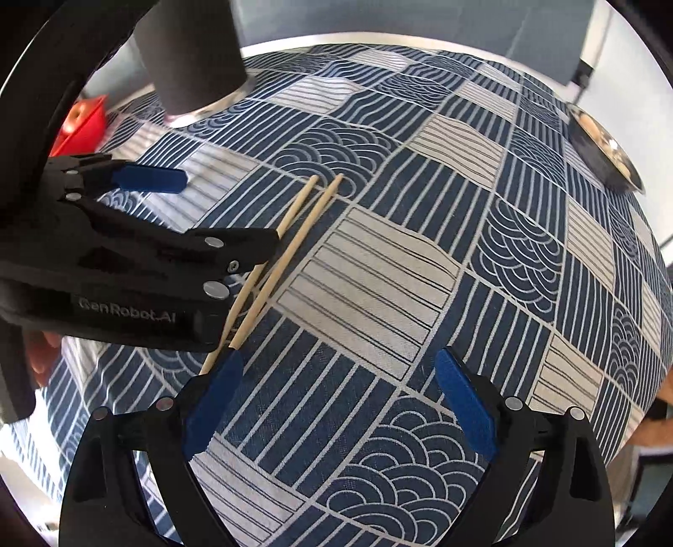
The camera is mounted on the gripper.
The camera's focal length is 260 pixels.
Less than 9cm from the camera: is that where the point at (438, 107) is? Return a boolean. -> false
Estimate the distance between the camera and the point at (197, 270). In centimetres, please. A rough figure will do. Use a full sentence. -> The estimated depth of the point at (197, 270) from the camera is 7cm.
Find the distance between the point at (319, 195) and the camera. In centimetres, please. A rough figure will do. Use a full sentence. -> The distance from the camera to the point at (319, 195) is 15cm.
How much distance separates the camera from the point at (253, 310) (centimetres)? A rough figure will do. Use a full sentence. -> Looking through the camera, the point at (253, 310) is about 13cm away.
